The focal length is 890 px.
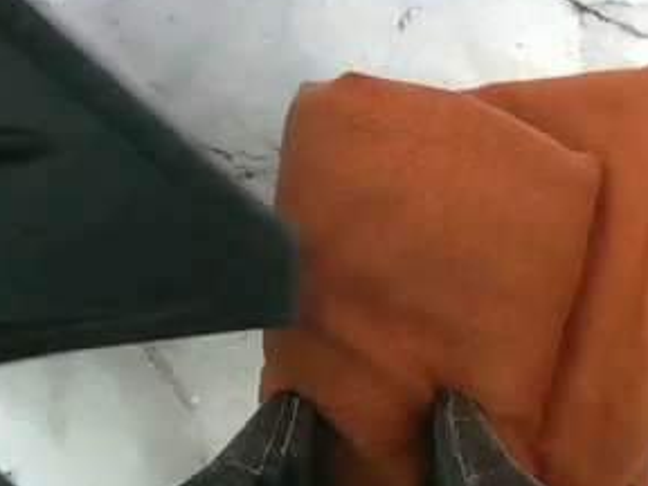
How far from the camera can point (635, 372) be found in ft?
0.454

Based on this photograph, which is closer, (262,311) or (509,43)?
(262,311)

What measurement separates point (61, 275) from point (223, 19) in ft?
0.370

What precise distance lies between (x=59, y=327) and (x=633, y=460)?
91 mm

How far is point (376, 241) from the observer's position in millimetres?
132

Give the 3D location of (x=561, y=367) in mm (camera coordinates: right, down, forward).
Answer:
(40, 21, 143)

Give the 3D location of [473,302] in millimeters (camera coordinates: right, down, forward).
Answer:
(23, 9, 133)

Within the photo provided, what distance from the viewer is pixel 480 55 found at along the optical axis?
173 millimetres

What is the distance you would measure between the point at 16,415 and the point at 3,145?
0.129 meters

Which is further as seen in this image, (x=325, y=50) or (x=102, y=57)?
(x=102, y=57)

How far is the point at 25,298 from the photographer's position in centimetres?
10.2

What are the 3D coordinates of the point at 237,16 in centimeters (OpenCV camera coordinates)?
(-1.9, -5.0, 20.1)

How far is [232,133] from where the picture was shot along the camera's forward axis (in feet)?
0.644

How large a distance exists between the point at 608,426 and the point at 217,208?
75 mm

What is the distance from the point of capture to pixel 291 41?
193 millimetres

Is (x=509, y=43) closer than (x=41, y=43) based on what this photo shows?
No

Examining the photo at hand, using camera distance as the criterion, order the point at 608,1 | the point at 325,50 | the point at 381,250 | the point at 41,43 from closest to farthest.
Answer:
the point at 41,43 < the point at 381,250 < the point at 608,1 < the point at 325,50

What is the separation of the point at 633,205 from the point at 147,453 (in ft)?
0.376

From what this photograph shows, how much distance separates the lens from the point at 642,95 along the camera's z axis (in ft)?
0.495

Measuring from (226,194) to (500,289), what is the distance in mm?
48

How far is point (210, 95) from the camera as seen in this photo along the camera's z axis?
0.201 m

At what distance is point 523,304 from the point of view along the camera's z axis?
135 millimetres

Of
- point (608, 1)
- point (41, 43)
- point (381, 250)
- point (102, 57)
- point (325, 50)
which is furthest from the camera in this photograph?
point (102, 57)
